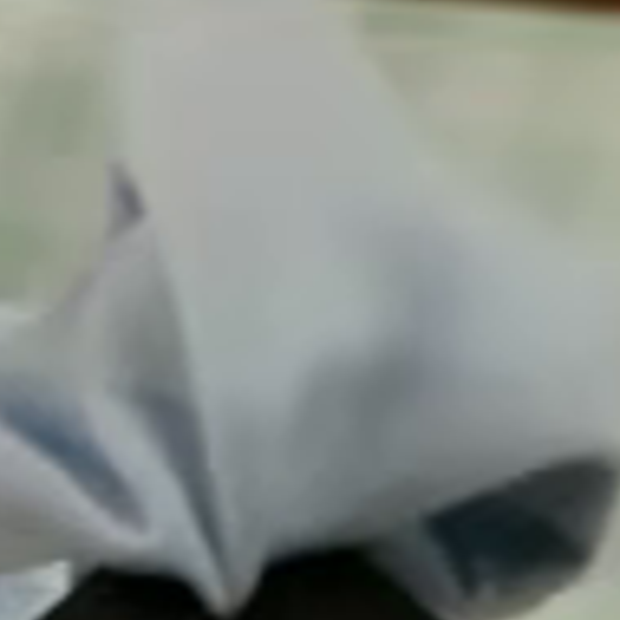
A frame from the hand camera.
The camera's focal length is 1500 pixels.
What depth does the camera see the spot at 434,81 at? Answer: 61.7 centimeters
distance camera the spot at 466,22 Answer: 61.9 centimeters
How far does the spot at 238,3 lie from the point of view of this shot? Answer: 65.7 centimeters
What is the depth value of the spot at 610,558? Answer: 56.0 centimeters
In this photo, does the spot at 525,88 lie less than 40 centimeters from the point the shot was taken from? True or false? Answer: false
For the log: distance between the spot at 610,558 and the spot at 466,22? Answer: 22.2 centimeters
